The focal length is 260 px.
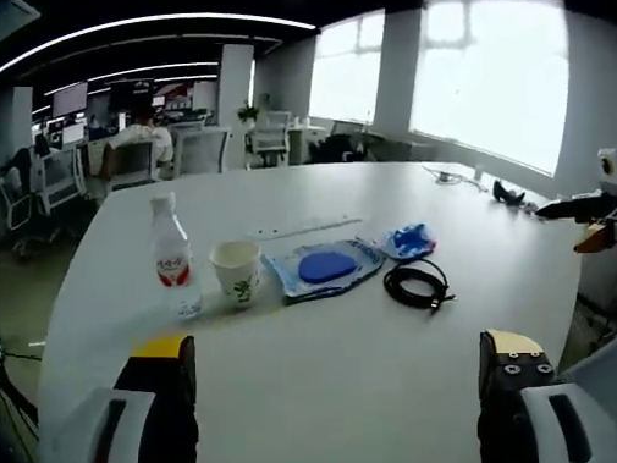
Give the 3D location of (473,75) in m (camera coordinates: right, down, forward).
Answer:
(1.612, -1.574, 1.848)

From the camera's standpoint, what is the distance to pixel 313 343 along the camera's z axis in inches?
12.32

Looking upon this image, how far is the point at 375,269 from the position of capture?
454 mm

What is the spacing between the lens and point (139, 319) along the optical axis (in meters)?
0.313

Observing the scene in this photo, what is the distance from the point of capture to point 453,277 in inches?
17.54

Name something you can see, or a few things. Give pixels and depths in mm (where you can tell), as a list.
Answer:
- clear water bottle (170, 257)
- white round table (317, 391): 249 mm
- paper cup (237, 274): 327 mm
- coiled black cable (418, 285)
- white power strip (304, 226): 618 mm
- small blue packet (408, 240): 541 mm

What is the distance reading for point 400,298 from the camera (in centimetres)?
38.7

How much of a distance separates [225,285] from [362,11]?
418.8 cm

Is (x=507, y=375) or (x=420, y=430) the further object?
(x=420, y=430)

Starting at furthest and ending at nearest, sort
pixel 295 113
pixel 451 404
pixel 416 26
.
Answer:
pixel 295 113
pixel 416 26
pixel 451 404

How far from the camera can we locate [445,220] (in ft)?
2.315

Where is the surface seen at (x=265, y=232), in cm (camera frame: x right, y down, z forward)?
(-9.6, 0.3, 57.9)

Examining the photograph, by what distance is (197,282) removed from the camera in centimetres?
32.6

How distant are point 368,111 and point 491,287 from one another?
336.3 centimetres

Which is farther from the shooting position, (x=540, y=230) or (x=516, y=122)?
(x=516, y=122)

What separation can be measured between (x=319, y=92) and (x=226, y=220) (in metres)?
4.198

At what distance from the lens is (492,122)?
183.3 cm

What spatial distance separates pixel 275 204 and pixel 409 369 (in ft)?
1.867
